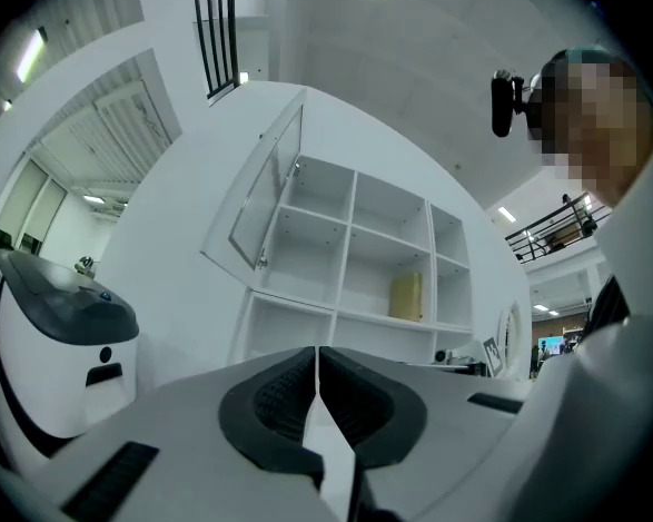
Q1. From the viewpoint of this shot, is the yellow box at (407, 297) under 100 cm away?
[A] Yes
[B] No
A1. A

Q2. Am I right that the spot at (248, 194) is closer to the camera than the door at (268, 194), or not?
[A] No
[B] Yes
A2. B

Q3. The spot at (283, 163) closer than the spot at (453, 206)?
[A] Yes
[B] No
A3. A

Q4. From this vantage point, how far off is the spot at (270, 134)?
[A] 63.7 cm
[B] 31.7 cm
A4. B

Q5. Tell me how far into the scene the spot at (342, 125) sits, measured from the camera.
[A] 421.9 cm
[B] 130.8 cm
[C] 234.9 cm
A5. B

Q6. what depth is the spot at (409, 170) at
[A] 128.3 cm
[B] 253.8 cm
A6. A

Q7. How far is the spot at (312, 279) from me, looking through this camera?
[A] 218.7 cm
[B] 78.4 cm
[C] 131.0 cm
A7. B

Q8. Distance of the door at (268, 194) relative to the yellow box at (407, 297)?
[A] 37.2 cm
[B] 69.5 cm
[C] 20.0 cm
A8. B

